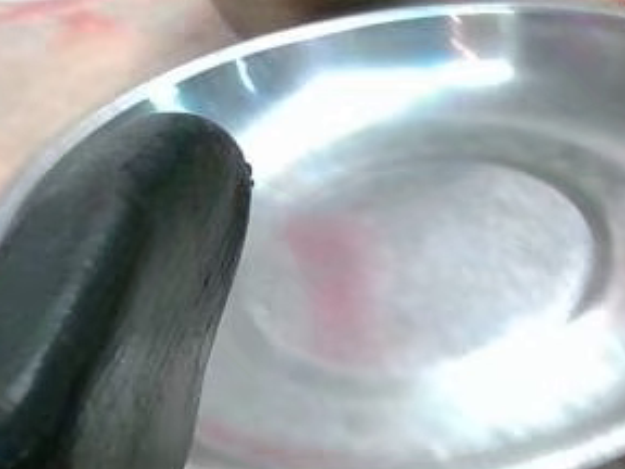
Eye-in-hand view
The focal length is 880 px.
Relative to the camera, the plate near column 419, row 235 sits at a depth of 0.231 m.
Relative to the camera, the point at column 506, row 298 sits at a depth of 0.204 m.
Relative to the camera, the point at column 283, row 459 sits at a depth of 0.178 m.
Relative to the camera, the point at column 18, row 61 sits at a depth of 0.404 m.
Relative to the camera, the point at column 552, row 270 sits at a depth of 0.208 m.
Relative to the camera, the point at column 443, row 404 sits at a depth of 0.180 m.
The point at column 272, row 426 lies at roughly 0.185 m from the camera.
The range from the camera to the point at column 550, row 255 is 0.213 m.
